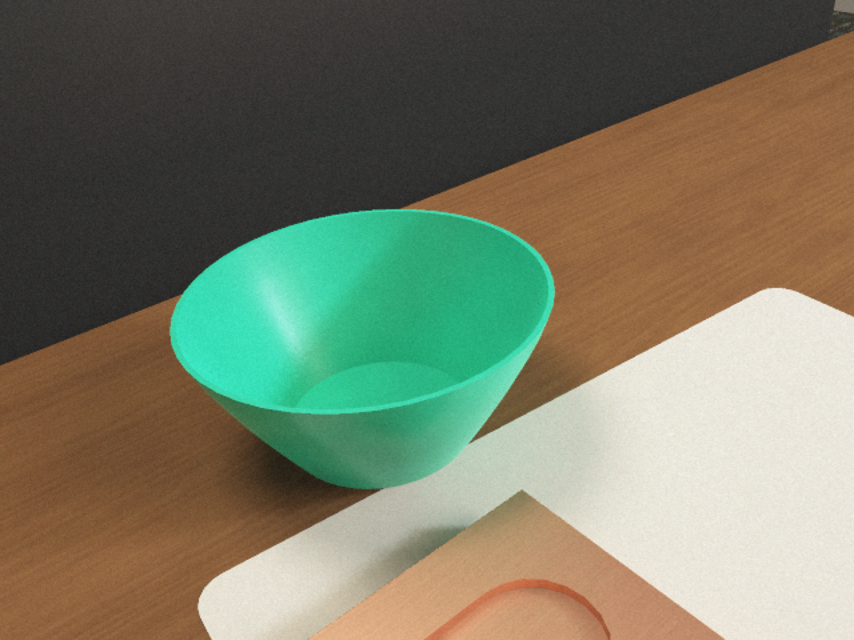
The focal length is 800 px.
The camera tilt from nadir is 57 deg.
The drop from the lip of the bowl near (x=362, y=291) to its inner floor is 6.4 centimetres.
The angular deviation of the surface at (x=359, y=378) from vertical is 90 deg.
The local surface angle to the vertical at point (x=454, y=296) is 27 deg.
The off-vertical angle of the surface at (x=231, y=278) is 20 deg.
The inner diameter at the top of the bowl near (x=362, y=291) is 14.5 centimetres.
